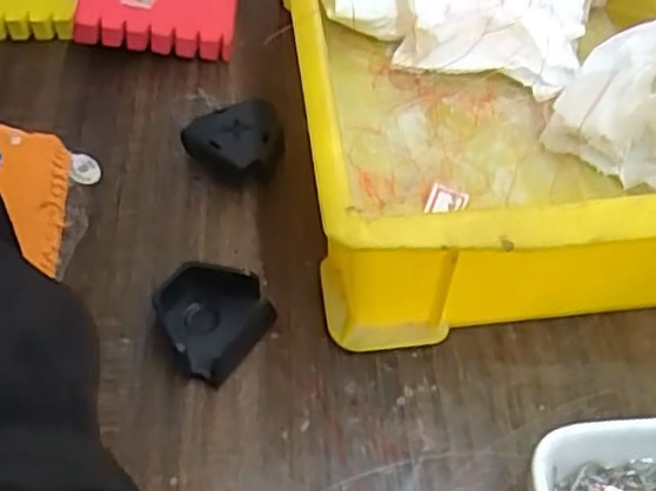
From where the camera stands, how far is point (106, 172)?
33.4cm

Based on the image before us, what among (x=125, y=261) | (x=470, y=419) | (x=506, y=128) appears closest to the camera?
(x=470, y=419)

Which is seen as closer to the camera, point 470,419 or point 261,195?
point 470,419

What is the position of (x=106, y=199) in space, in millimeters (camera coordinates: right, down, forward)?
(-93, -20, 328)

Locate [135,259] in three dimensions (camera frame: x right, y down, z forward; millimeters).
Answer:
(-75, 5, 306)

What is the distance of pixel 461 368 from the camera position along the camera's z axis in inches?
10.99

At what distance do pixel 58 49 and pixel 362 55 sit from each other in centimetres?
15.0

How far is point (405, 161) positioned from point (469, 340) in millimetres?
90

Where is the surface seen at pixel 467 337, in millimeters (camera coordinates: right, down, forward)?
(51, 33, 287)

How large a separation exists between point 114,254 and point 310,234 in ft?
0.25

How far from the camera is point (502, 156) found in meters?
0.34

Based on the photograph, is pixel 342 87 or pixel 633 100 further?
pixel 342 87

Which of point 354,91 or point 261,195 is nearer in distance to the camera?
point 261,195

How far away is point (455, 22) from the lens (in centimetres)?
33.7

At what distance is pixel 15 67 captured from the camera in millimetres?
374

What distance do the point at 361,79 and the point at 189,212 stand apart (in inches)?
4.14

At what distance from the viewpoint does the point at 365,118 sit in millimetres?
340

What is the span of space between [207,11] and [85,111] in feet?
0.25

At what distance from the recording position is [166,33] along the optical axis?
366 mm

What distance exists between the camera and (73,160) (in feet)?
1.10

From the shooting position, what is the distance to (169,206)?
32.1cm

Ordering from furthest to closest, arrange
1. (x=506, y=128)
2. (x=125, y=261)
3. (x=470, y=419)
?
(x=506, y=128)
(x=125, y=261)
(x=470, y=419)

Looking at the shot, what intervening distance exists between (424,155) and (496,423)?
122 millimetres
